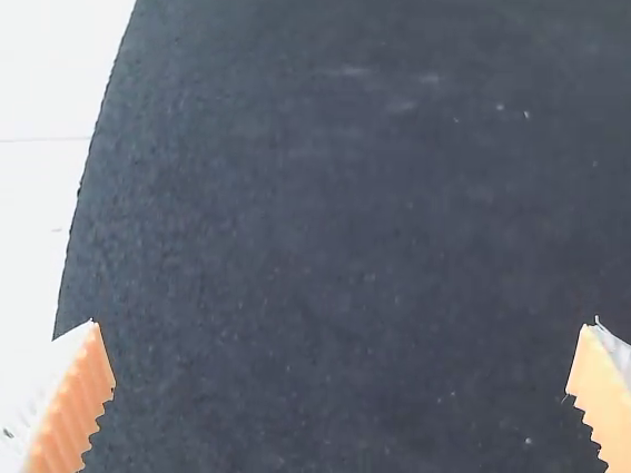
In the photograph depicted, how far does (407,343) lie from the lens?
13.92 inches

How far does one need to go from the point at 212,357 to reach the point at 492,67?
0.285 m

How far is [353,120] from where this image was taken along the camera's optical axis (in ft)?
1.341

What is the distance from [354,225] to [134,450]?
0.641 feet

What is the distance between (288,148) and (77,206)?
15.0 centimetres

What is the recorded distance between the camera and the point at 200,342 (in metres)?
0.355

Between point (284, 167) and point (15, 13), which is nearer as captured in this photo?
point (284, 167)

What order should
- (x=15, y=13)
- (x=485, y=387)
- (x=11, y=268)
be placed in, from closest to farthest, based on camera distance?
(x=485, y=387) → (x=11, y=268) → (x=15, y=13)

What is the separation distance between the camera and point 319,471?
32.7 centimetres

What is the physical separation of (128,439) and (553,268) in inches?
11.23

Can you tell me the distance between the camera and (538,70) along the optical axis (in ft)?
1.397

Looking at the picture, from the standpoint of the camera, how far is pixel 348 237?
37.8cm

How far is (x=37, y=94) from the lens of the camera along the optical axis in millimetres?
439

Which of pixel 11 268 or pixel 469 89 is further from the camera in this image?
pixel 469 89

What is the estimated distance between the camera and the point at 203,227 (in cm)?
38.2

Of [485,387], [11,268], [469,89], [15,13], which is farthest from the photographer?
[15,13]

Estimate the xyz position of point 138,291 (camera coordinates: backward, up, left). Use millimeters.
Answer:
(-366, -34, 110)

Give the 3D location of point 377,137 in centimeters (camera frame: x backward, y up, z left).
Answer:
(-40.3, 6.6, -4.1)

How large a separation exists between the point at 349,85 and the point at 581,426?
0.911ft

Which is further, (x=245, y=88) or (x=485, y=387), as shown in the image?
(x=245, y=88)

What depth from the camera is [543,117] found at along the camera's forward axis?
1.346 ft

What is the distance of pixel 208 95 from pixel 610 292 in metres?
0.306

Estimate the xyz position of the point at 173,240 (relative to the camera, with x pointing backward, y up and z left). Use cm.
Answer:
(-37.8, -0.3, 9.0)
